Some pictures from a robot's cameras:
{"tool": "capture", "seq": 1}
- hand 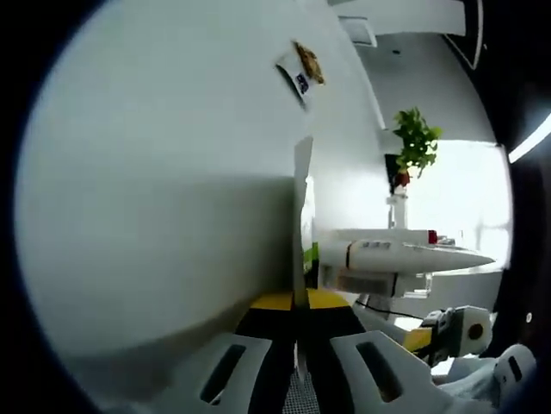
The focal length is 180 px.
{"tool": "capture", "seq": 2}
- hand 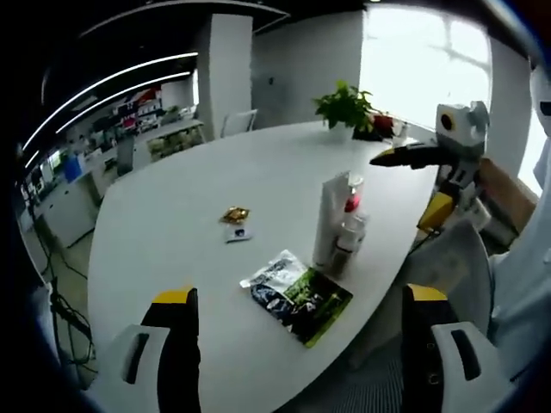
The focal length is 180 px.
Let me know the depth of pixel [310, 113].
242.8 centimeters.
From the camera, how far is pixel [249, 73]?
210.3 centimeters.
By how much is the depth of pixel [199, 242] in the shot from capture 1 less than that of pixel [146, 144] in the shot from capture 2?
141.0 centimeters.
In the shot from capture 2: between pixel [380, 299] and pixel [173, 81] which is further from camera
Pixel [173, 81].
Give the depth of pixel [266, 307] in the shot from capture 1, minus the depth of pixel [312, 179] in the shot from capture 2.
-51.1 centimeters.
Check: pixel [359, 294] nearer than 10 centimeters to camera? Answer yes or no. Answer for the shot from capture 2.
No.
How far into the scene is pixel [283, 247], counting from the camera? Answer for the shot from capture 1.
13.7 centimeters.
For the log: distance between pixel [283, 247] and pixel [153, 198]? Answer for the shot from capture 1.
9.8 centimeters.
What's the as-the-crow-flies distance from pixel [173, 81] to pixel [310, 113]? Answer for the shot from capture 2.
473.9 centimeters.
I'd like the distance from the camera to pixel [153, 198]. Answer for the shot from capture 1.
6.1 centimeters.
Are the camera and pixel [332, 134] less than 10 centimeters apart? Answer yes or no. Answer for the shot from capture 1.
No.
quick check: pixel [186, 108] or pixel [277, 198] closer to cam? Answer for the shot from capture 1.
Pixel [186, 108].
